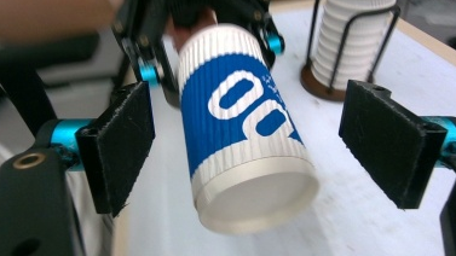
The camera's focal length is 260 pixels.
lens-to-blue-and-white ribbed paper cup distance: 10 cm.
the blue-and-white ribbed paper cup grasp width: 5 cm.
the blue-and-white ribbed paper cup size along longest axis: 11 cm.
